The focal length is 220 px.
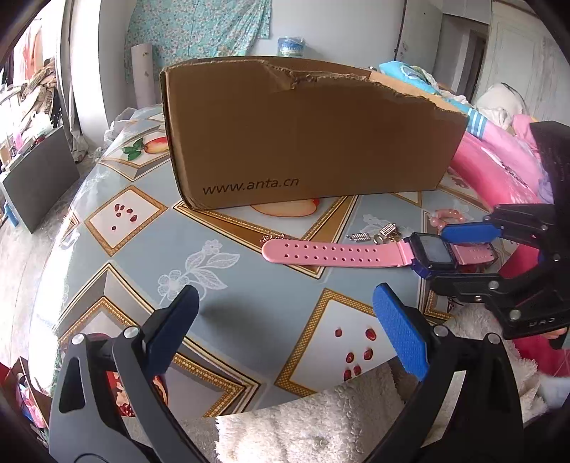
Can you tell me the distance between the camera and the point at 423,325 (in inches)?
2.72

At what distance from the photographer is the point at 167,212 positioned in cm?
16.7

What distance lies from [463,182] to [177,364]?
421mm

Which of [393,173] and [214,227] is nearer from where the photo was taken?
[214,227]

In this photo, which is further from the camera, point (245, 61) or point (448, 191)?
point (448, 191)

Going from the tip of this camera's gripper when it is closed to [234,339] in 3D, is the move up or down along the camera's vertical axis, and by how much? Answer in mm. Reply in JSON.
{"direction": "down", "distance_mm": 27}

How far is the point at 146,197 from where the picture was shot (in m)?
0.176

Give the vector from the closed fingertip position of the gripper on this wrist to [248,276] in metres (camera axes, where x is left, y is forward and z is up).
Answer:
(0.024, 0.004, 0.003)

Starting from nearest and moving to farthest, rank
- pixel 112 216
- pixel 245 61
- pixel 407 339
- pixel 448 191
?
pixel 407 339 < pixel 245 61 < pixel 112 216 < pixel 448 191

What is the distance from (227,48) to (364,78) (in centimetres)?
212.6

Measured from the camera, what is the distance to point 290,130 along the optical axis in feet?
0.458

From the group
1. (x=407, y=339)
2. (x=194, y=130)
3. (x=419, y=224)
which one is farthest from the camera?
(x=419, y=224)

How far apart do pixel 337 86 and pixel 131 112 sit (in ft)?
6.280

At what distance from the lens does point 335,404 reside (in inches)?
3.36

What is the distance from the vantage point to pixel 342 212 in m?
0.189

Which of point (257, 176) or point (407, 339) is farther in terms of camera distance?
point (257, 176)

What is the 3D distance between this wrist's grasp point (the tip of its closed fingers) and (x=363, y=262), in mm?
58

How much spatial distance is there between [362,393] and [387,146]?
7.39 inches

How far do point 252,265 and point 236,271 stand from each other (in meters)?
0.012

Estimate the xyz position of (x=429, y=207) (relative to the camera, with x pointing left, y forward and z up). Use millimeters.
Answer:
(-165, 213, 22)

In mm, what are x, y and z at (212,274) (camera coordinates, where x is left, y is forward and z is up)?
(47, 133, -31)

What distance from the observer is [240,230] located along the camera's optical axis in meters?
0.162

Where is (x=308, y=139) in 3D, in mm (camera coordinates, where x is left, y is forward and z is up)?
(-16, 149, 63)

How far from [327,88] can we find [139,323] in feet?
0.617

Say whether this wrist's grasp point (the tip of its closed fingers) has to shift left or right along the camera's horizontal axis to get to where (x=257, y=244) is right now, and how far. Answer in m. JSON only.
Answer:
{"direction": "left", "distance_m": 0.021}

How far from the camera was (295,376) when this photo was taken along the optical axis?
0.311ft

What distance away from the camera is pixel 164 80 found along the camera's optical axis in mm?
92
